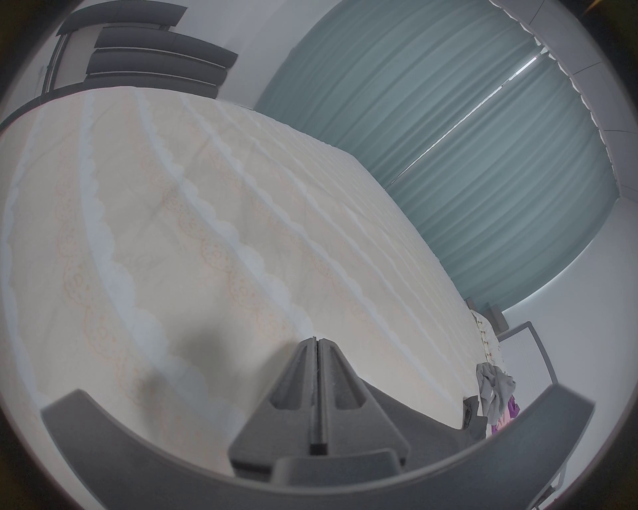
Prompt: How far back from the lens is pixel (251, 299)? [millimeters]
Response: 107 millimeters

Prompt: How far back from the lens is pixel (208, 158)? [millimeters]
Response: 154 millimeters

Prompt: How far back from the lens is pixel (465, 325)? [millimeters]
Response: 600 millimeters

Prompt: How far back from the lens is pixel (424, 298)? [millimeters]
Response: 346 millimeters

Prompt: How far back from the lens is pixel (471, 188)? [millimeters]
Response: 1005 millimeters

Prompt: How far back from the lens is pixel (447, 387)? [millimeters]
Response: 210 millimeters

